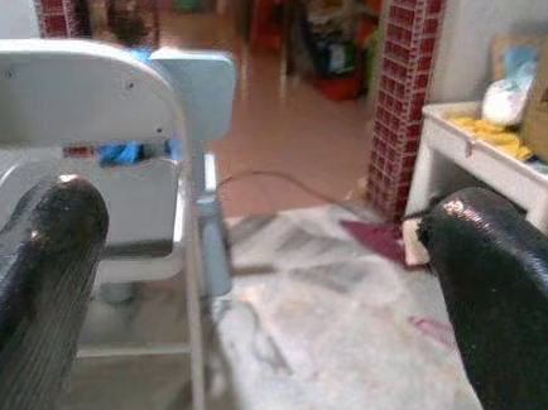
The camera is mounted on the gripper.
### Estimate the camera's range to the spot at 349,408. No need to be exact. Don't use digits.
One hundred one centimetres

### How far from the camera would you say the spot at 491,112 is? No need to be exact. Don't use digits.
One hundred thirty-six centimetres

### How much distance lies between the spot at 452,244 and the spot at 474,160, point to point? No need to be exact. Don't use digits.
One hundred twenty-one centimetres

